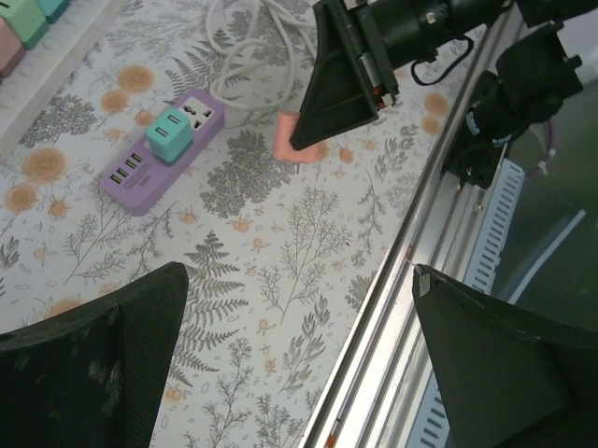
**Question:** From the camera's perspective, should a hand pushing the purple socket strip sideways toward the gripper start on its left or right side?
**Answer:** Left

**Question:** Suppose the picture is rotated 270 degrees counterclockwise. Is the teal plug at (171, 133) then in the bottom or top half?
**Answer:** Top

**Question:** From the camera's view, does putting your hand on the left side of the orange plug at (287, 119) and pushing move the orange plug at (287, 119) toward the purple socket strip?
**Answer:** No

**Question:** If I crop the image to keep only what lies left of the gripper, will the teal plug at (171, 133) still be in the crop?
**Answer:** Yes

